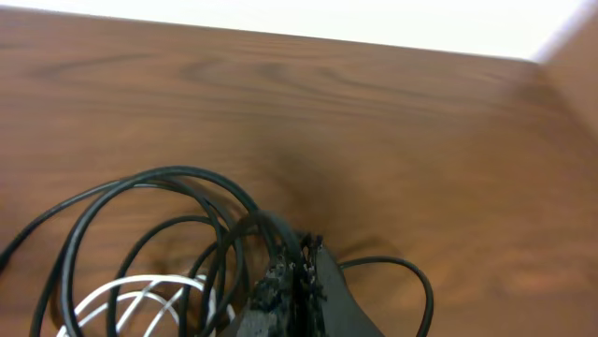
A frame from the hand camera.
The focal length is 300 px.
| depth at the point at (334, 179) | 11.6 inches |
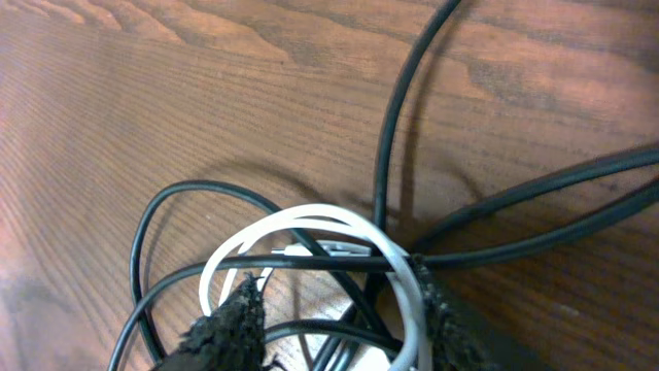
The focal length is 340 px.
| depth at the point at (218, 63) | 7.0 inches |
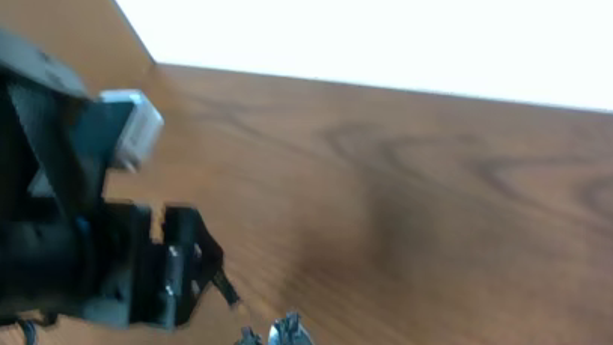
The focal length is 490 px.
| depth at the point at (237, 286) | 20.2 inches |
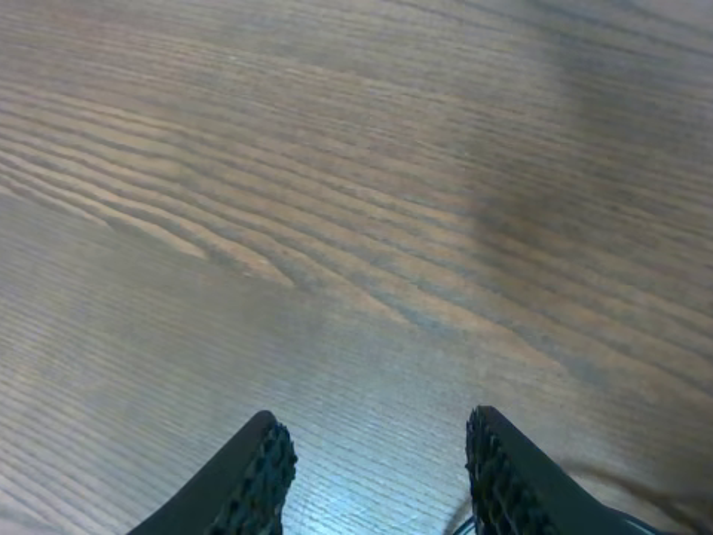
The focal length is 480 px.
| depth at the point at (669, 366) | 9.5 inches |
